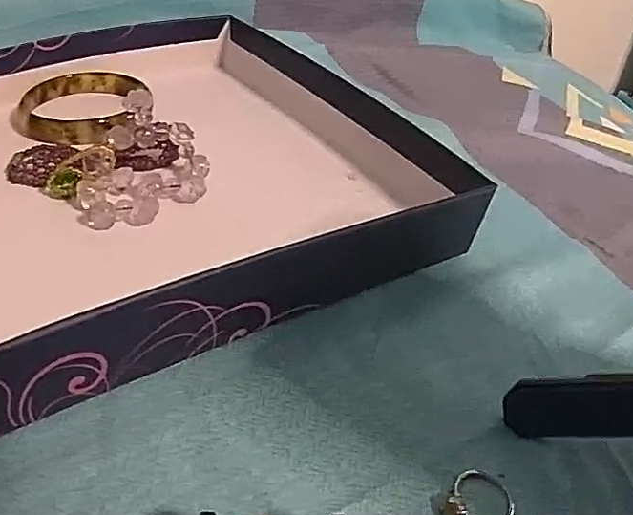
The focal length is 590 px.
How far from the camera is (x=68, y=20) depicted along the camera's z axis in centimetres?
31.9

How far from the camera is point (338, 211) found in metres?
0.225

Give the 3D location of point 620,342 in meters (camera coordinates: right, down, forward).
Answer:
(0.119, 0.027, 0.206)

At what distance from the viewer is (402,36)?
49.1 cm

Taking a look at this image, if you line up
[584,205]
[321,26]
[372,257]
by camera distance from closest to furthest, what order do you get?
[372,257], [584,205], [321,26]

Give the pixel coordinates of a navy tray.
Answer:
(73,383)

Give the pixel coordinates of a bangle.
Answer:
[83,101]

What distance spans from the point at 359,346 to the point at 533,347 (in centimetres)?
6.5

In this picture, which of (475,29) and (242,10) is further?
(475,29)

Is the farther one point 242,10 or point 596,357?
point 242,10

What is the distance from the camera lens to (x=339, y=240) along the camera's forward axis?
0.162m

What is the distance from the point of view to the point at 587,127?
1.257 feet

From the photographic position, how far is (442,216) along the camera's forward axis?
0.626ft

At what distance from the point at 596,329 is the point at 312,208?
118mm

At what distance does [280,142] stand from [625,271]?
16.7 cm

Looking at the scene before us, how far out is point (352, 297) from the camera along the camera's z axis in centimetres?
18.9

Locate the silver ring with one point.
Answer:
[479, 498]

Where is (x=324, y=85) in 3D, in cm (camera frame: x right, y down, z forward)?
(0.4, -8.0, 26.5)

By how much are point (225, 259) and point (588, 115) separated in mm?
348

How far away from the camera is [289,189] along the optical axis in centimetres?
23.0
